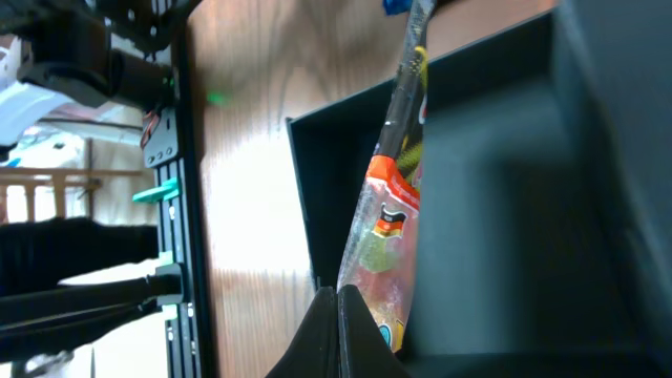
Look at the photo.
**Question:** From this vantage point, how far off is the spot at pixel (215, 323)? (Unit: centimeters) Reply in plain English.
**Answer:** The spot at pixel (215, 323) appears at a camera distance of 39.0 cm.

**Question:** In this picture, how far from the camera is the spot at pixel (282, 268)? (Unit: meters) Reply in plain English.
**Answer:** In camera coordinates, the spot at pixel (282, 268) has a depth of 0.348 m.

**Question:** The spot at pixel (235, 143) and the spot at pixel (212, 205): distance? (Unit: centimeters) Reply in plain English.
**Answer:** The distance from the spot at pixel (235, 143) to the spot at pixel (212, 205) is 8.0 cm.

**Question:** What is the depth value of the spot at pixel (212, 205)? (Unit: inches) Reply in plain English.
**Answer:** The spot at pixel (212, 205) sits 16.1 in from the camera.

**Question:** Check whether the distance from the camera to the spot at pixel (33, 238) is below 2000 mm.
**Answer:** Yes

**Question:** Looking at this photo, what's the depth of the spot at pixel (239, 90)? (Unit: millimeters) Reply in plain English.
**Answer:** The distance between the lens and the spot at pixel (239, 90) is 403 mm.

